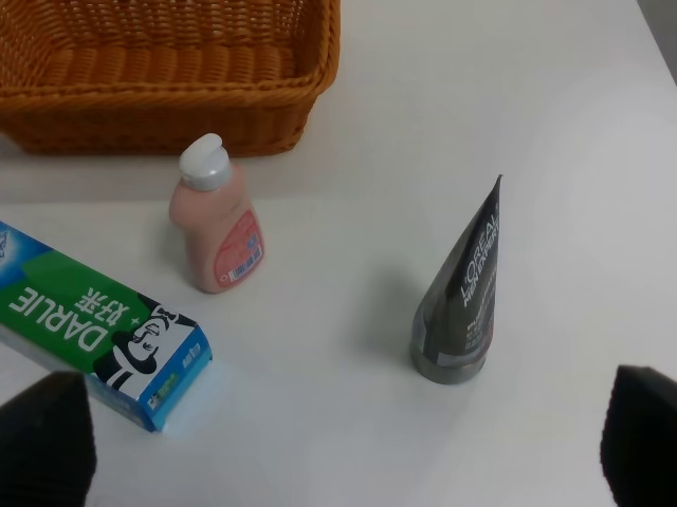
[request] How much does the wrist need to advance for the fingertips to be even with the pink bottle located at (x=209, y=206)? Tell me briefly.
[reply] 260 millimetres ahead.
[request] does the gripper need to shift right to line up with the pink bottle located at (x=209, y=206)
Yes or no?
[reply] no
